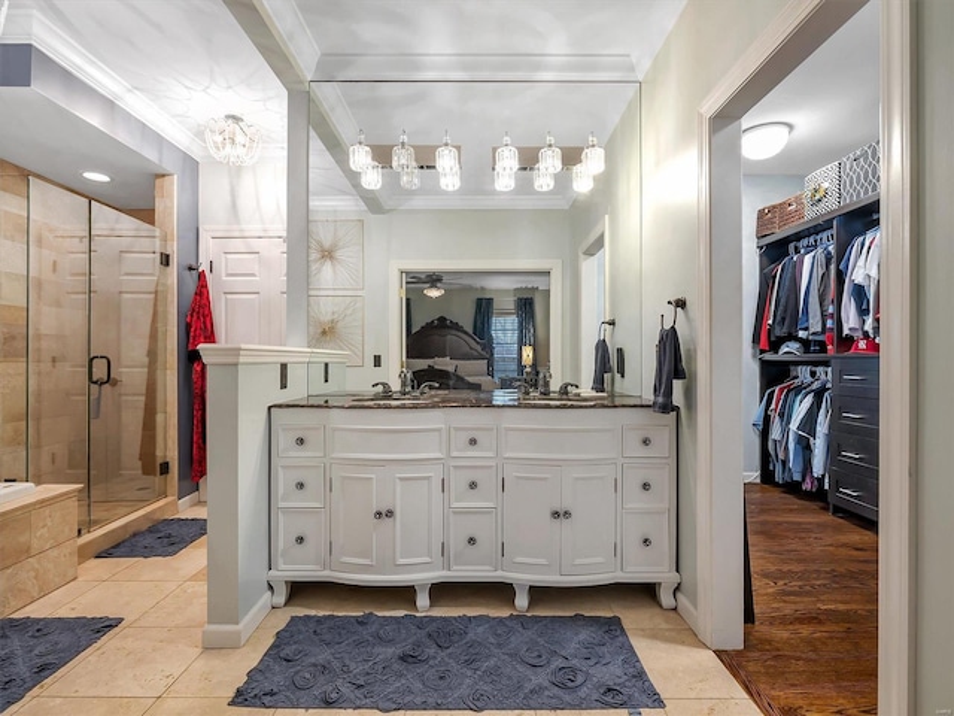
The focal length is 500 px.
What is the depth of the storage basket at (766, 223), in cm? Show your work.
Edge pixels: (766, 205), (766, 236)
Actual span ~ 26.4 cm
Span in the image = 236 - 205 = 31 px
Distance from the camera = focal length * actual span / span in the image = 500 * 26.4 / 31 = 425.8 cm
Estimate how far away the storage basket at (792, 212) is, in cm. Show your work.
Edge pixels: (801, 193), (777, 231)
Actual span ~ 36.9 cm
Span in the image = sqrt((801 - 777)**2 + (231 - 193)**2) = 45 px
Distance from the camera = focal length * actual span / span in the image = 500 * 36.9 / 45 = 410.0 cm
